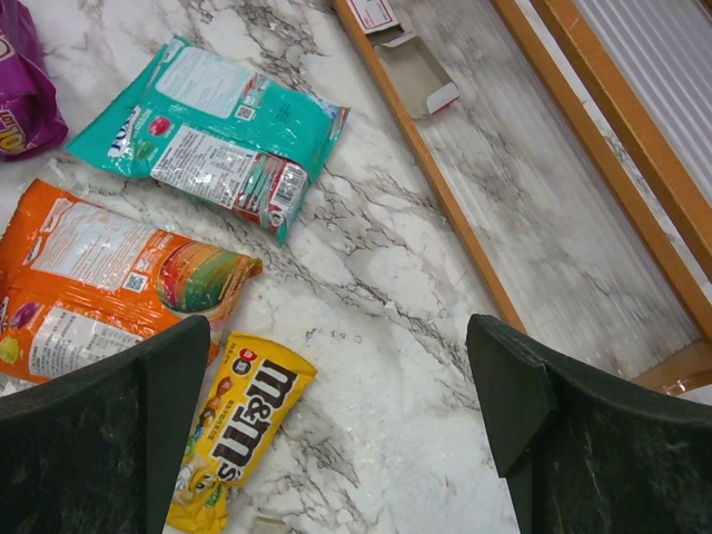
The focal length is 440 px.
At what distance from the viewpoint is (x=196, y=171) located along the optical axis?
309 millimetres

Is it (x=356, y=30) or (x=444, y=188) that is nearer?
(x=444, y=188)

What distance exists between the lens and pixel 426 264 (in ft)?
1.176

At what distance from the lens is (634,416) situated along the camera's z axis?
2.49 inches

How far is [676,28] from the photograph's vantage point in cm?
27.2

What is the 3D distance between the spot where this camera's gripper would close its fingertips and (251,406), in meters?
0.158

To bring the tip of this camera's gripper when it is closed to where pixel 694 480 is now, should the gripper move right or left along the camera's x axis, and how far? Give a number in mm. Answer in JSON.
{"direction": "right", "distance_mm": 51}

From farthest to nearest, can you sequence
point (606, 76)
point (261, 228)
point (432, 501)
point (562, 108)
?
point (562, 108) > point (261, 228) > point (432, 501) > point (606, 76)

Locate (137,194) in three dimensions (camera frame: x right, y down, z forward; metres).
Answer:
(-0.168, -0.057, 0.331)

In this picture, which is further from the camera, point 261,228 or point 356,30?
point 356,30

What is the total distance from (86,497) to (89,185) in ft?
1.012

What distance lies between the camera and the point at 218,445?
0.859 feet

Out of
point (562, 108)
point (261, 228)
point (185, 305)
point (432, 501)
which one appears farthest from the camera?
point (562, 108)

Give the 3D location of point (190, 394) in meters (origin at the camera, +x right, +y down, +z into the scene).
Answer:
(-0.050, 0.037, 0.130)

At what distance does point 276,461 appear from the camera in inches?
11.59

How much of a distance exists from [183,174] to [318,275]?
12.1 cm

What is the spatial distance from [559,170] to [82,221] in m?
0.399

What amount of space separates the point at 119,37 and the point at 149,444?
1.271 ft

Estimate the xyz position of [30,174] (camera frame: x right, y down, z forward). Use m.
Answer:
(-0.242, -0.070, 0.320)

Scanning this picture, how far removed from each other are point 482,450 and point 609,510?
27.2 cm

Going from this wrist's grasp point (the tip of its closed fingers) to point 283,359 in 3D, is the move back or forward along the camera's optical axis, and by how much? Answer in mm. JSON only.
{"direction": "forward", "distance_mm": 152}

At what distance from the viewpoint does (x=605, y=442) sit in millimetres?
70

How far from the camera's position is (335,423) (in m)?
0.309

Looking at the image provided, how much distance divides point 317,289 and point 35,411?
26.6 centimetres

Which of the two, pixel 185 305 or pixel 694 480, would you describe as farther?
pixel 185 305

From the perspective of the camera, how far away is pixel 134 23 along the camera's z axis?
37.4 cm

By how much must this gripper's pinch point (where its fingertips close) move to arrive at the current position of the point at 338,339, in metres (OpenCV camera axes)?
(-0.008, 0.034, 0.178)
